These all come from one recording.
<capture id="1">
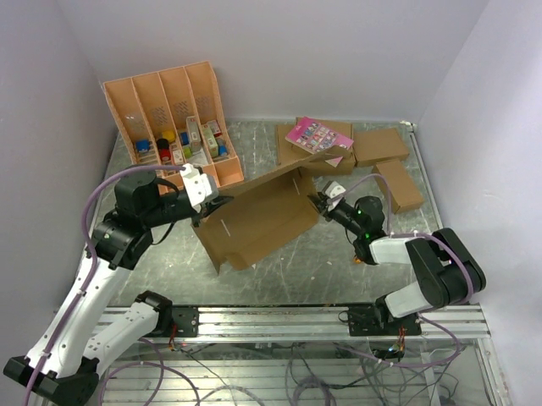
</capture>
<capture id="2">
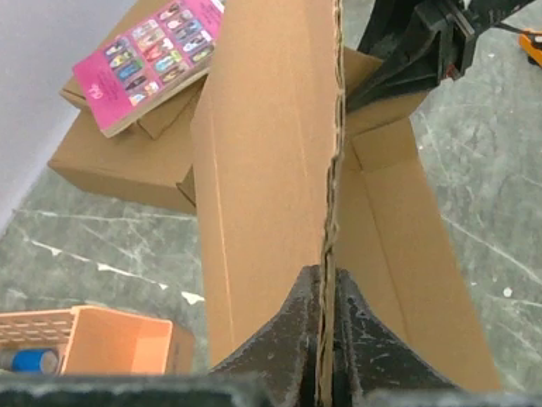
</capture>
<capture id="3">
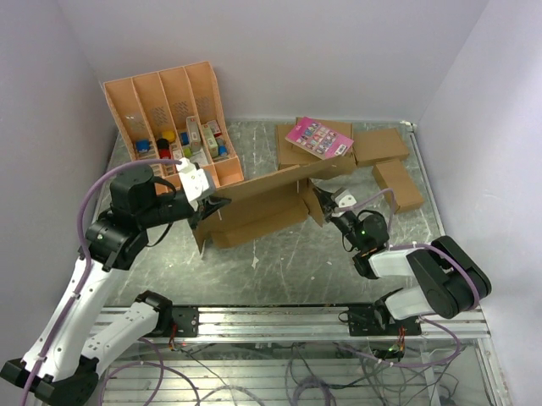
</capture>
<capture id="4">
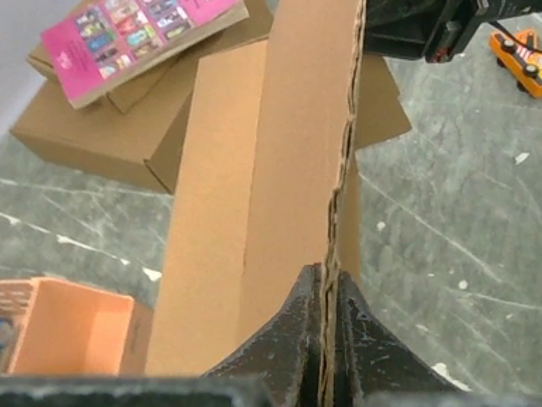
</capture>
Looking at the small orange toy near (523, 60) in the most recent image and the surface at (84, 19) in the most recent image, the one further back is the surface at (84, 19) in the most recent image.
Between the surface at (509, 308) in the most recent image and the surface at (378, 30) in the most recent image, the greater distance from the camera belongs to the surface at (509, 308) in the most recent image.
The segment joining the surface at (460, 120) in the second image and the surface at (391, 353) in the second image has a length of 49.5 centimetres.
